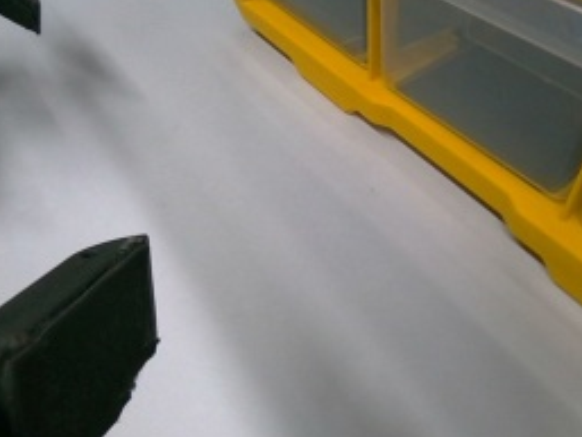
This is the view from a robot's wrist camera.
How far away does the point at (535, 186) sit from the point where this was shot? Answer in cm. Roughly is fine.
19

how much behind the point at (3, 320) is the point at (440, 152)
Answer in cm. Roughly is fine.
16

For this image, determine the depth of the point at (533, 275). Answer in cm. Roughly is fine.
20

